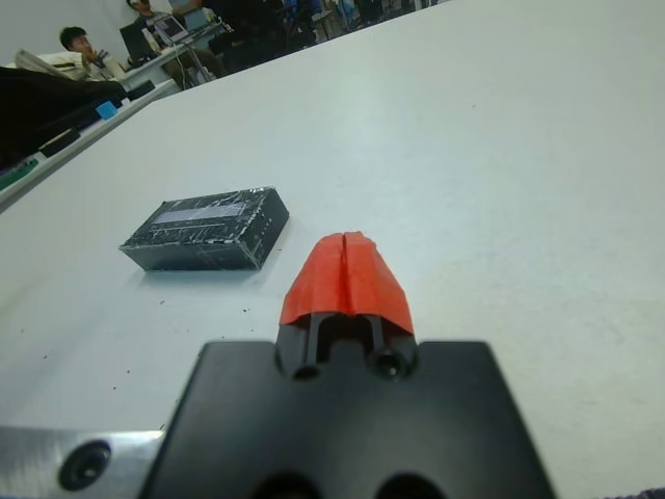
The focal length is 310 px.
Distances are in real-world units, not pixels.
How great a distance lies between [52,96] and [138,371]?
1.142 meters

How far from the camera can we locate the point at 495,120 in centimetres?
23.4

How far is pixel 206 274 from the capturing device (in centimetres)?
21.4

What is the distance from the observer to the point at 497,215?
0.168 meters

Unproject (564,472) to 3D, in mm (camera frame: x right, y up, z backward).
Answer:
(64, -59, -88)

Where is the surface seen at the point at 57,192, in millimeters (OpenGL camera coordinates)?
(-466, 125, -498)

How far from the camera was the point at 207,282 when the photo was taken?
0.208 metres

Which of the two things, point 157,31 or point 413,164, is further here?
point 157,31

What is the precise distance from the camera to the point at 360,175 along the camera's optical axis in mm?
240

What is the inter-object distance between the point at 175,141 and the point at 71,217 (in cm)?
17.2

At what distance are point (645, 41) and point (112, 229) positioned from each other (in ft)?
1.718

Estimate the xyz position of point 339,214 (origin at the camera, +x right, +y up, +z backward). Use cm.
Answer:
(-0.2, 3.8, -21.4)

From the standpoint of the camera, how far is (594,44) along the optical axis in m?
0.268

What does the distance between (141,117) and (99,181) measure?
32.1 cm

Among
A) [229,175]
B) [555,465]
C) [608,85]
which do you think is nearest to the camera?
[555,465]

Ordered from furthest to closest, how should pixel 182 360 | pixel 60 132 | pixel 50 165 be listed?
pixel 60 132 → pixel 50 165 → pixel 182 360

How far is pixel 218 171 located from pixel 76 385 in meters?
0.233

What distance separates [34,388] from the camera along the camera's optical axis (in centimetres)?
19.1

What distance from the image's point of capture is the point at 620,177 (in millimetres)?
158

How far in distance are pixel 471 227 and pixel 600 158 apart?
0.280ft

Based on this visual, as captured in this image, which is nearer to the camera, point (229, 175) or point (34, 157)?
point (229, 175)

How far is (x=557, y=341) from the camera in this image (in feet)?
0.374

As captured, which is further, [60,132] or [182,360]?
[60,132]
